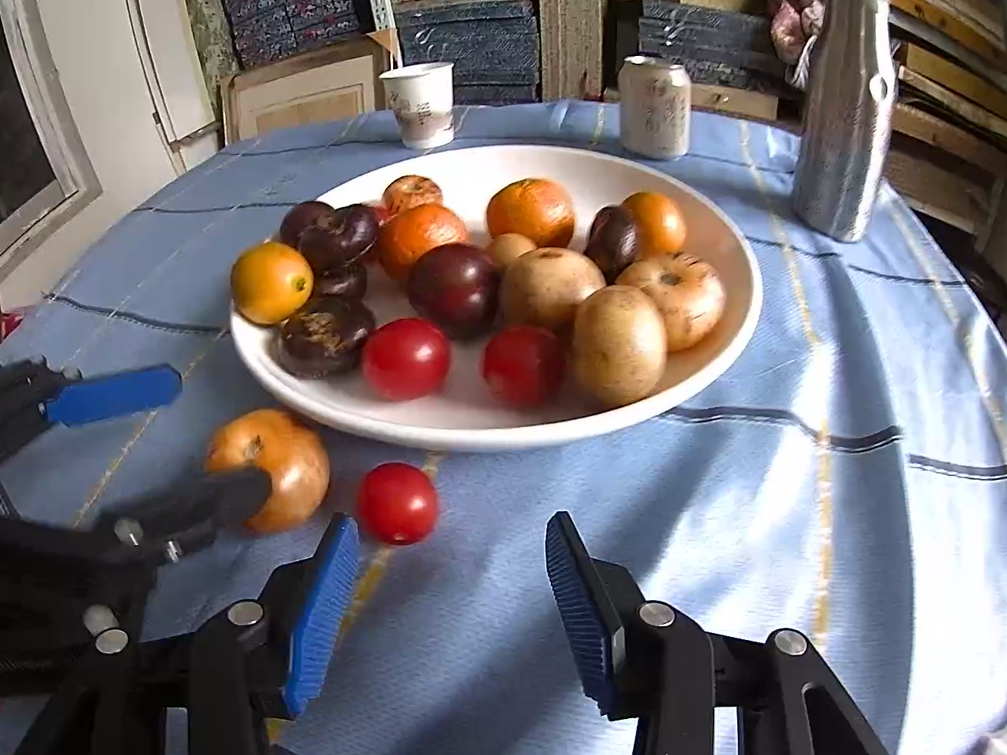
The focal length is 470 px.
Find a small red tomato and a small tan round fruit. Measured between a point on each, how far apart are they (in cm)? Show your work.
Small red tomato: pixel (397, 499), depth ~ 14.4 cm
Small tan round fruit: pixel (618, 354), depth ~ 13.8 cm
Difference across the image ~ 8.1 cm
Depth difference = 14.4 - 13.8 = 0.6 cm
Total distance = sqrt(difference across the image**2 + depth difference**2) = sqrt(8.1**2 + 0.6**2) = 8.1 cm
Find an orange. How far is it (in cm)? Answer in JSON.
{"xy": [537, 208], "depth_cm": 21.5}
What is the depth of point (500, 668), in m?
0.123
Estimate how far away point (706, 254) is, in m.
0.207
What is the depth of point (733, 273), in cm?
18.5
